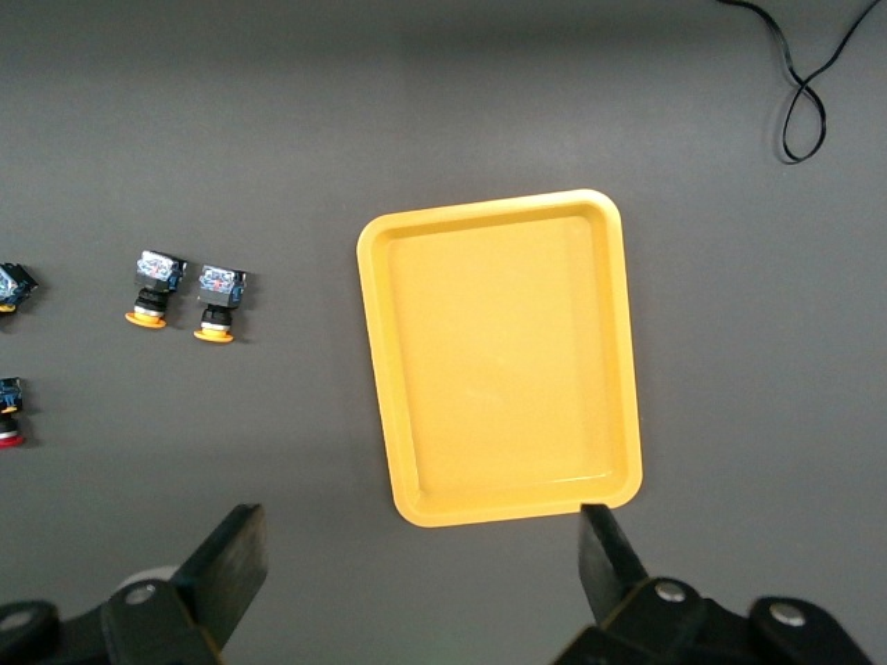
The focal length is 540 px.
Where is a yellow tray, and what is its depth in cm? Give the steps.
Position in the image: (496, 298)
Endpoints: (484, 203), (523, 515)
Size in the image = √((523 − 484)² + (515 − 203)²) = 314 px
True size ≈ 33.1 cm
Depth = focal length × true size / size in the image = 540 × 33.1 / 314 = 56.9 cm
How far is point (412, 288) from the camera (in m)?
0.570
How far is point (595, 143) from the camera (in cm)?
54.6
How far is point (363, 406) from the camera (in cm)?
59.4
